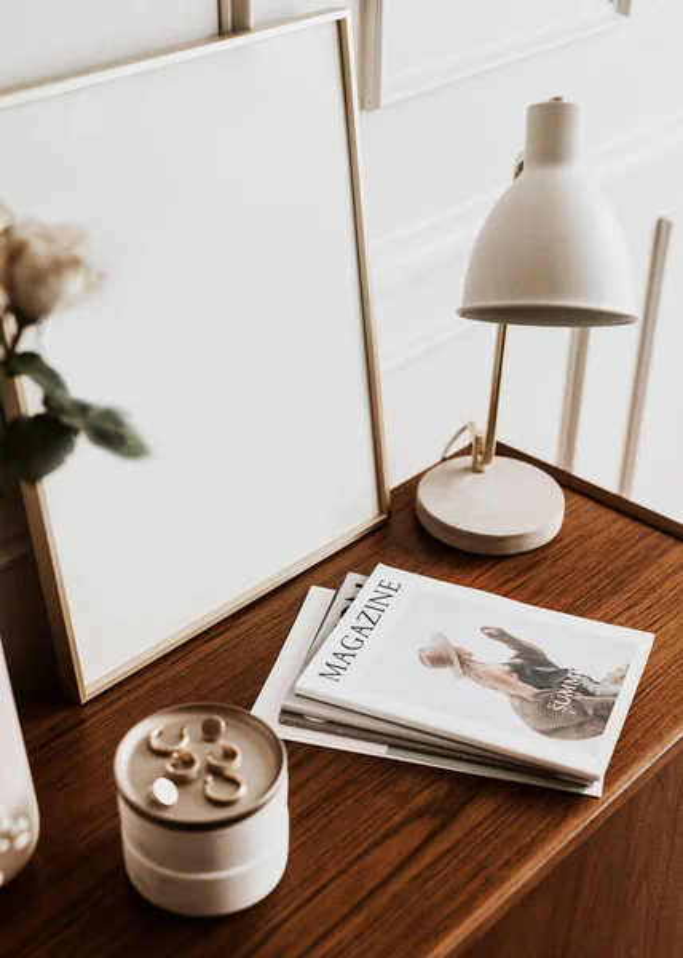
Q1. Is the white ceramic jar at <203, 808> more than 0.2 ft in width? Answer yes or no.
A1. Yes.

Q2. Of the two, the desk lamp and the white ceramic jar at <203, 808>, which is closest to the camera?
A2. The white ceramic jar is closest.

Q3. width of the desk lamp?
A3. 0.5 ft

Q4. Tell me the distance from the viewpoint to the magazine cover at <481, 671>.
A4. 4.6 ft from the camera.

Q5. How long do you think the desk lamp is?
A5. It's 1.2 ft long.

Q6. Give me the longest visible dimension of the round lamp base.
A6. Roughly 0.5 ft.

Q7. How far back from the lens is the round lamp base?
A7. It's 5.3 ft away.

